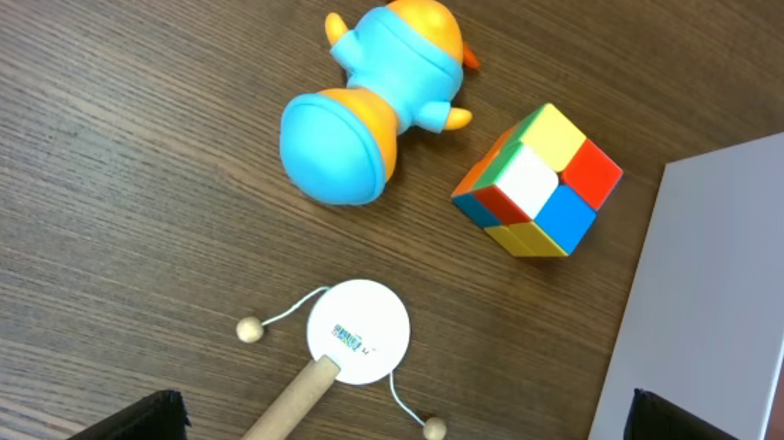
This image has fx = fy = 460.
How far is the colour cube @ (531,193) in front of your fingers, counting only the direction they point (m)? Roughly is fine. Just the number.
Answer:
0.12
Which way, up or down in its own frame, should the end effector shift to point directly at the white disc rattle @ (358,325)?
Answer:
down
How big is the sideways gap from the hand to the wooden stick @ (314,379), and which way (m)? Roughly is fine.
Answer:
left by 0.04
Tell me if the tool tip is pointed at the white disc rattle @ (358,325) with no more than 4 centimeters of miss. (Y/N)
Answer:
N.
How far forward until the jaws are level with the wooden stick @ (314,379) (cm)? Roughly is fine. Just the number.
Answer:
9
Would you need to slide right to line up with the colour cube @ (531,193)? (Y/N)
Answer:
Y.
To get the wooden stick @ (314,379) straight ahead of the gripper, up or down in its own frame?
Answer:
down
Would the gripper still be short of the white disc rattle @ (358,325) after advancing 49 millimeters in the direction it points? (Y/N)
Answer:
Y.
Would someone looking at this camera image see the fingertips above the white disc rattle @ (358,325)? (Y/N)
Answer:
N.
